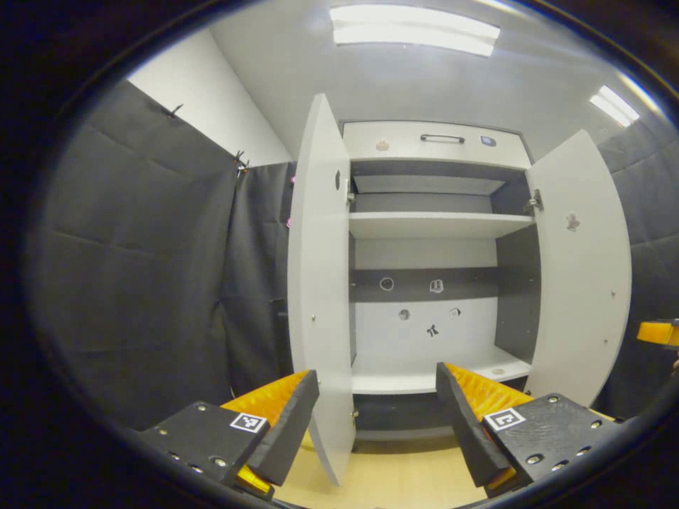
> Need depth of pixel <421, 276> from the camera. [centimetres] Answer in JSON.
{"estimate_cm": 74.2}
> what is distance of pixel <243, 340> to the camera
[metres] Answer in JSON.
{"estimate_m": 0.986}
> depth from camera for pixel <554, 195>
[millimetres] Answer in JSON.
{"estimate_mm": 320}
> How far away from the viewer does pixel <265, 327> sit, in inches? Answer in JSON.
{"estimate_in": 39.2}
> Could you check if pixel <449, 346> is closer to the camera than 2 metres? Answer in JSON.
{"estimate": true}
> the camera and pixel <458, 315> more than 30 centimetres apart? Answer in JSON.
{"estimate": true}
